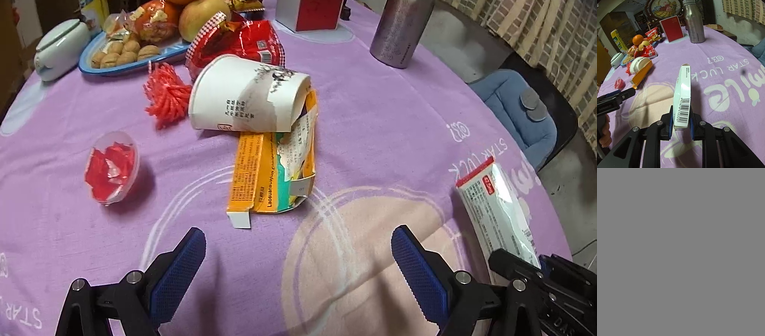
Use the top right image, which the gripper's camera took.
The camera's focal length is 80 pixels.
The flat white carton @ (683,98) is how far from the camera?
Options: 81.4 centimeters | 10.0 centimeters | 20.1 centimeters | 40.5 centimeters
10.0 centimeters

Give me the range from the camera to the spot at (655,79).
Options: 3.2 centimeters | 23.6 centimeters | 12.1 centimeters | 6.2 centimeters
23.6 centimeters

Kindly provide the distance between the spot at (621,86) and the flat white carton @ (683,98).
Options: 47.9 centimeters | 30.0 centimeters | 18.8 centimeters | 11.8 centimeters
30.0 centimeters

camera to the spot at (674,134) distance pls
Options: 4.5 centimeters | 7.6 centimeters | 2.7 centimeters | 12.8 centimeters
12.8 centimeters

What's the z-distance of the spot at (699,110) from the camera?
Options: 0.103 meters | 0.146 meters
0.146 meters

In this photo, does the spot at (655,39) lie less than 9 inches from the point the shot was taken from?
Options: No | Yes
No

